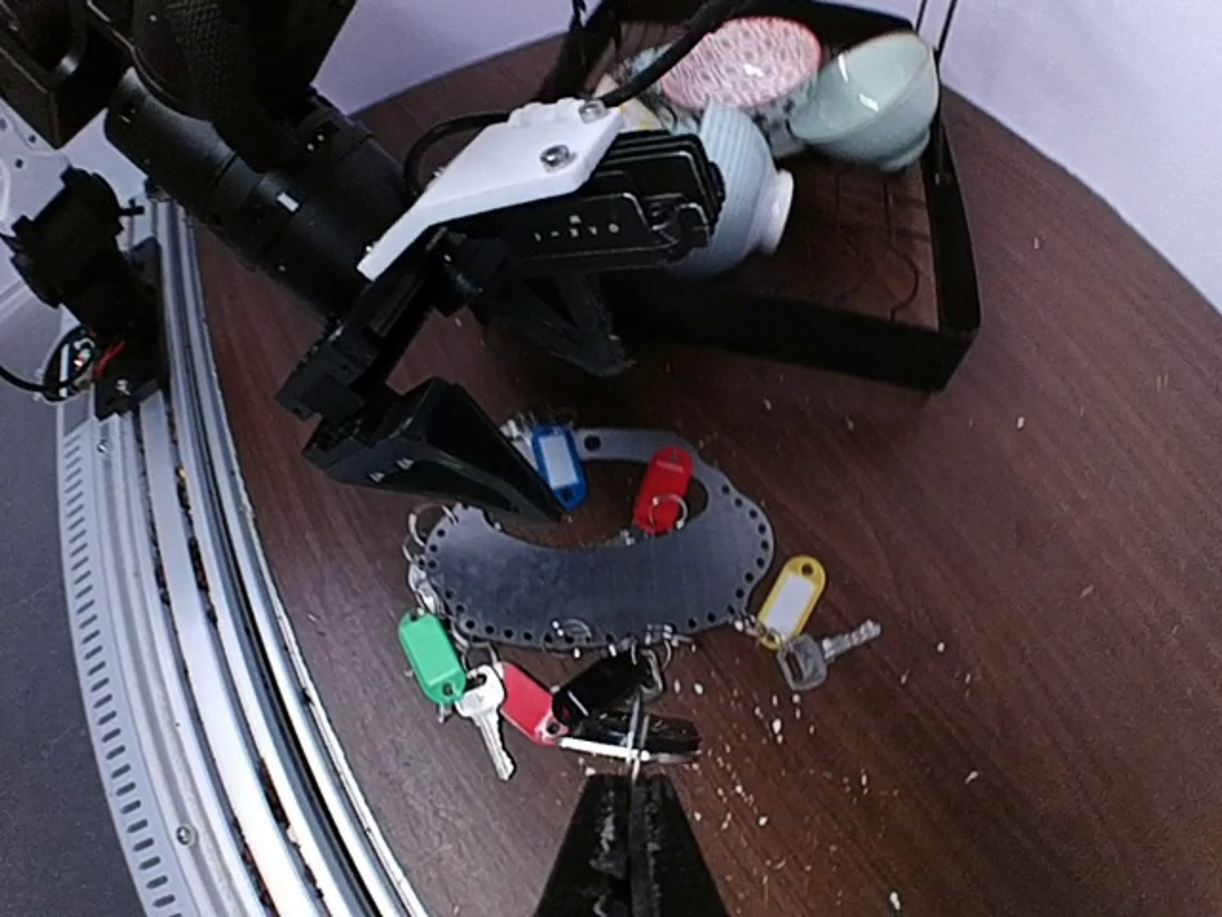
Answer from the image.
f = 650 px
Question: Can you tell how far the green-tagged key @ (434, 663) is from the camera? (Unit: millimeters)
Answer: 286

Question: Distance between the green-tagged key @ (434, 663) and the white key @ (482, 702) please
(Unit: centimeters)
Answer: 3

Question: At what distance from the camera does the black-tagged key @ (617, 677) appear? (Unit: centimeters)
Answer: 28

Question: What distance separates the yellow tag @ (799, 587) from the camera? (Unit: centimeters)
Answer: 30

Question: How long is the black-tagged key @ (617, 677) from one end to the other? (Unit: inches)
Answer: 2

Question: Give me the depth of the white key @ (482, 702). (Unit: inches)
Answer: 11

